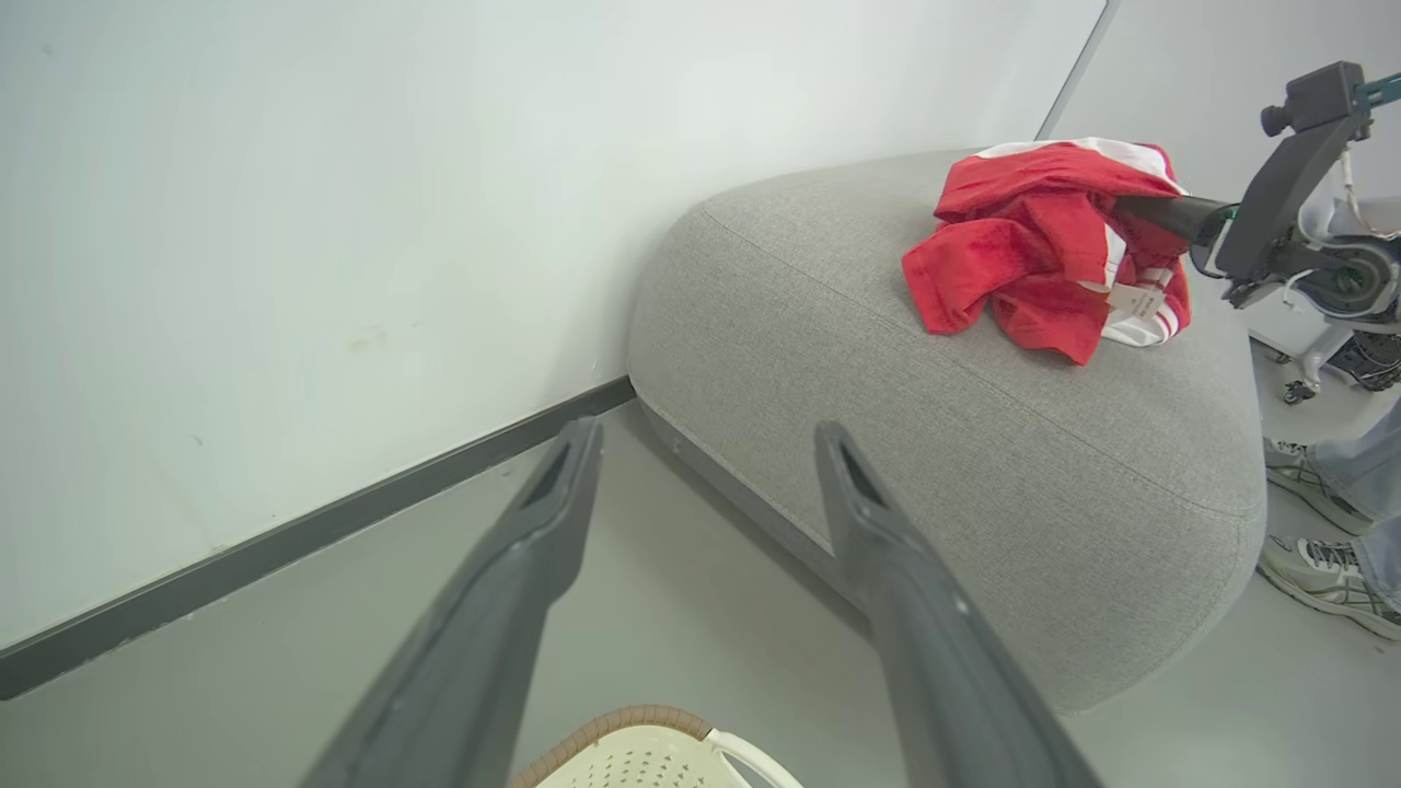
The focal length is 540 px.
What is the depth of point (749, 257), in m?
0.461
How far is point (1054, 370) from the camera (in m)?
0.383
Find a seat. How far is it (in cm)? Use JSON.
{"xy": [984, 459], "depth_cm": 38.1}
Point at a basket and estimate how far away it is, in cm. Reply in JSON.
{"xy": [647, 754], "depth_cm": 35.4}
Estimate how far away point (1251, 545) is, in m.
0.341
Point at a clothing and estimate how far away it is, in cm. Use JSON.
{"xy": [1030, 253], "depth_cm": 37.2}
